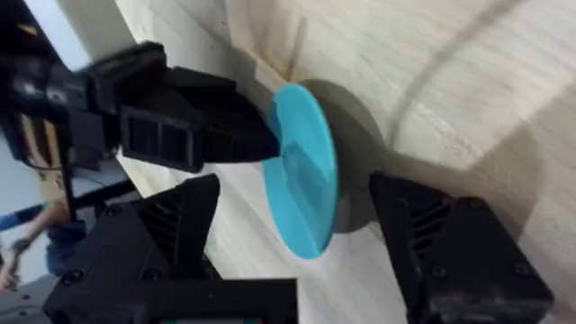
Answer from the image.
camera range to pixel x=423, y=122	17.4 centimeters
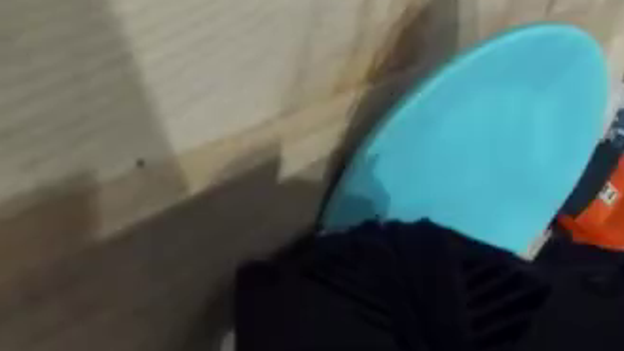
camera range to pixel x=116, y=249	11.6 centimeters
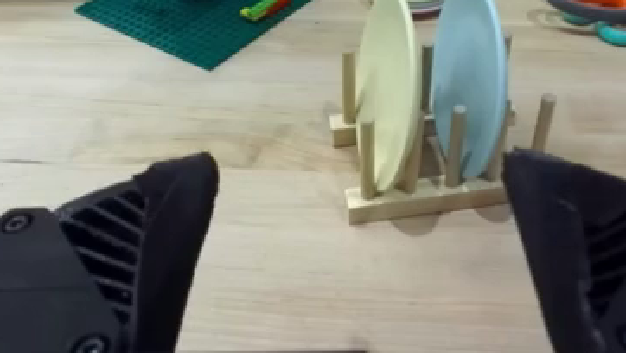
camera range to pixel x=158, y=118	45.0 centimeters
